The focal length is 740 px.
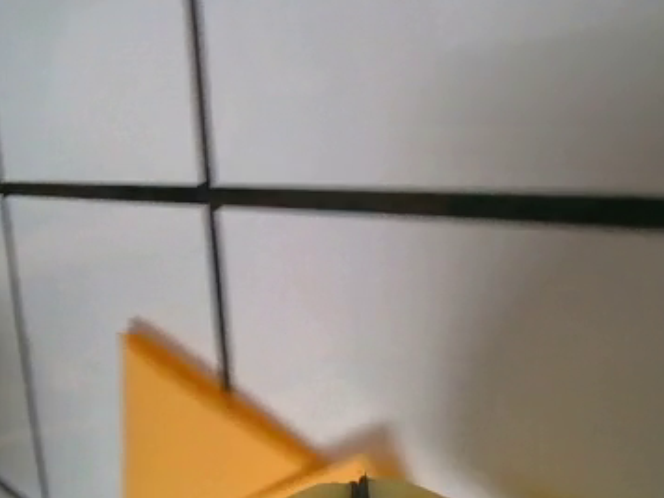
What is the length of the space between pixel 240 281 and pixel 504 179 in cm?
5.8

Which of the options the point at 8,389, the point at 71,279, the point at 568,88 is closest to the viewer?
the point at 568,88

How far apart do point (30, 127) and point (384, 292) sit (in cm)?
11.9

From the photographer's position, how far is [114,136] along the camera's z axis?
154 mm

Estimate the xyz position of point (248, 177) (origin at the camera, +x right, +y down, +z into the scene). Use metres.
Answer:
(-0.014, -0.012, 0.124)

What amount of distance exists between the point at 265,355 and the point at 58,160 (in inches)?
3.17

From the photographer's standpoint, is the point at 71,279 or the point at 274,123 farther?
the point at 71,279

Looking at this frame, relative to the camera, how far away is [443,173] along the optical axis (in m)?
0.10

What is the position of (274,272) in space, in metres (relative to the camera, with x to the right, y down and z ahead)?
(-0.010, 0.004, 0.123)

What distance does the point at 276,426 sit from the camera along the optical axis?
12.9 centimetres

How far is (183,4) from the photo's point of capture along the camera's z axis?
0.13m

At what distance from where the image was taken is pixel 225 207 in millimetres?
130

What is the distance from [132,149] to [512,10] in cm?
8.9

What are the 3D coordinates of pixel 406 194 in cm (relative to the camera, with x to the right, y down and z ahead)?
(1.0, -0.7, 10.0)

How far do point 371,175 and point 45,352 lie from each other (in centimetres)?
13.3

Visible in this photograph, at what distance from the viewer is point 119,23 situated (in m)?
0.14

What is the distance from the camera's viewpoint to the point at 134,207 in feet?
0.50

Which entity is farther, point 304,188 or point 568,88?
point 304,188

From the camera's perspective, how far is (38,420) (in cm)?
21.2

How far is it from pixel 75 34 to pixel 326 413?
3.92 inches

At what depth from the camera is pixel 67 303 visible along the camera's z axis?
7.25 inches

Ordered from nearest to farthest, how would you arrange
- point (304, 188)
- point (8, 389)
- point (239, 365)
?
point (304, 188) → point (239, 365) → point (8, 389)

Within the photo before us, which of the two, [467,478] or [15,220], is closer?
[467,478]
